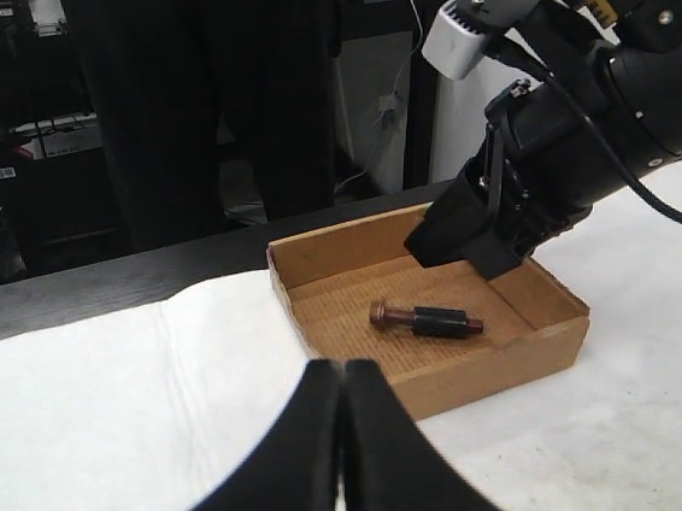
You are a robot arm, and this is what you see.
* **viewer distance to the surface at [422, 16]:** 125.6 cm
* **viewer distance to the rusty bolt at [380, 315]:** 40.1 cm
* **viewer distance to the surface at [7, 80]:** 103.7 cm
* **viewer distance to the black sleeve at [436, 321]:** 39.3 cm
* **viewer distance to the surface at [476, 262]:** 32.5 cm
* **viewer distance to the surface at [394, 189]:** 176.9 cm
